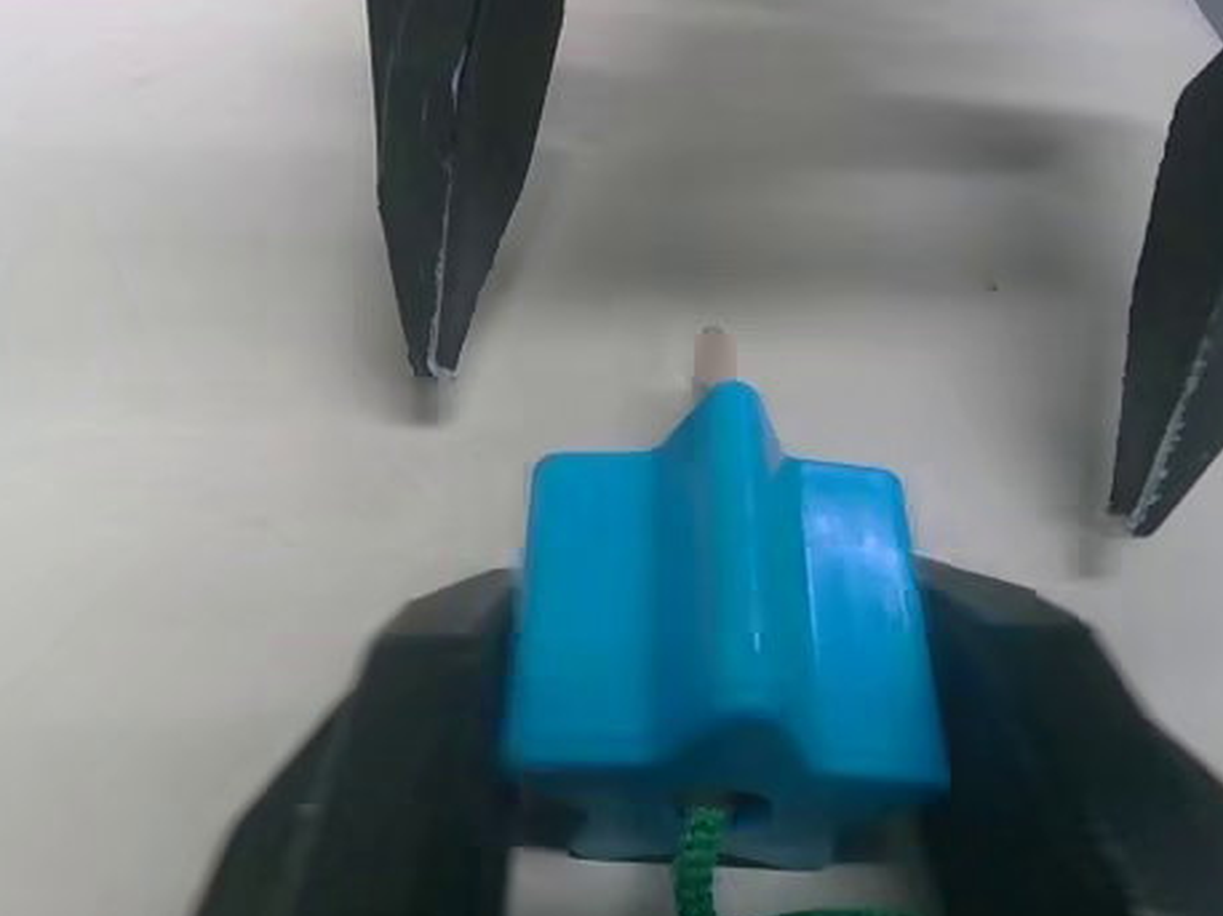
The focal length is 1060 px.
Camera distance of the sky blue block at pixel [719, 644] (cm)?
7.3 cm.

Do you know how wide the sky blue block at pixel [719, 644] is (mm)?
31 mm.

